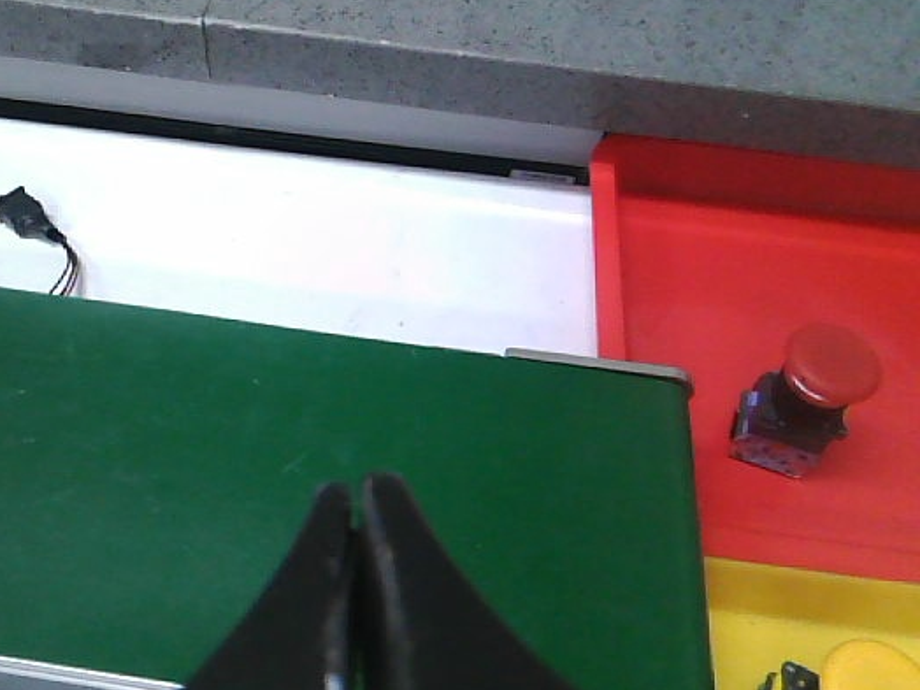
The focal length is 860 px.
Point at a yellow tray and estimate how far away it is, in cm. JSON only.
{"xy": [773, 613], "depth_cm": 36.5}
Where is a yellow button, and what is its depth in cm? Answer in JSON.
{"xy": [868, 682], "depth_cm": 28.4}
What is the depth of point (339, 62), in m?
0.456
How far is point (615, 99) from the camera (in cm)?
44.5
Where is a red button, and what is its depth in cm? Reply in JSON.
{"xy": [833, 367], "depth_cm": 35.4}
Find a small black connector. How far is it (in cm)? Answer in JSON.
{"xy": [16, 209], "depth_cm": 48.1}
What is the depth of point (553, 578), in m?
0.310
